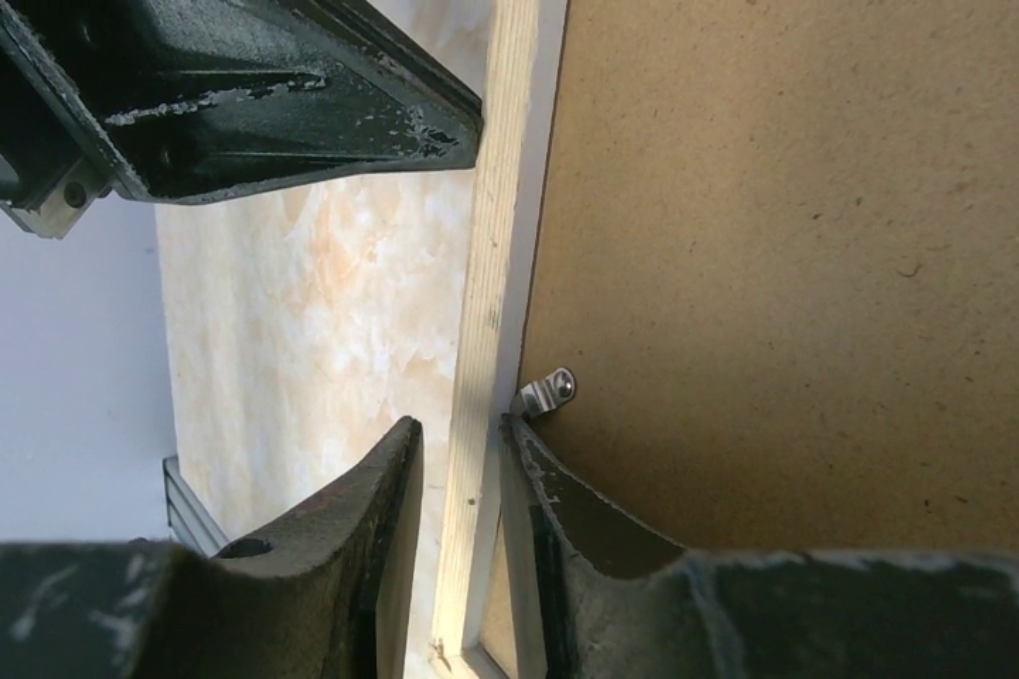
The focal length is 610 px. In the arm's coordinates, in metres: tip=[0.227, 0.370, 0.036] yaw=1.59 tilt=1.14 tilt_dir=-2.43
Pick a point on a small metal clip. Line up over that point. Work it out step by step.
Small metal clip: at (547, 393)
Going straight down, the gripper lands at: (477, 425)
Gap right in the image ≈ 0.018 m
Gap up in the image ≈ 0.010 m
Image right, in the arm's axes = (cos(yaw), sin(yaw)) = (cos(1.59), sin(1.59)) = (-0.019, 1.000)
Image up, in the arm's axes = (-sin(yaw), cos(yaw)) = (-1.000, -0.019)
Move = gap right · image right + gap up · image up = 0.018 · (-0.019, 1.000) + 0.010 · (-1.000, -0.019) = (-0.010, 0.018) m
New position = tip + move = (0.227, 0.370) + (-0.010, 0.018) = (0.217, 0.388) m
Length of the move = √((-0.010)² + 0.018²) = 0.021 m
Already lined up (within 0.02 m)? 0.021 ≥ 0.02, so no
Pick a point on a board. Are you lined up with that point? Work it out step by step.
Board: at (798, 255)
Going straight down, the gripper lands at: (477, 425)
Gap right in the image ≈ 0.073 m
Gap up in the image ≈ 0.040 m
Image right, in the arm's axes = (cos(yaw), sin(yaw)) = (cos(1.59), sin(1.59)) = (-0.019, 1.000)
Image up, in the arm's axes = (-sin(yaw), cos(yaw)) = (-1.000, -0.019)
Move = gap right · image right + gap up · image up = 0.073 · (-0.019, 1.000) + 0.040 · (-1.000, -0.019) = (-0.041, 0.072) m
New position = tip + move = (0.227, 0.370) + (-0.041, 0.072) = (0.186, 0.442) m
Length of the move = √((-0.041)² + 0.072²) = 0.083 m
Lined up (within 0.02 m)? 0.083 ≥ 0.02, so no
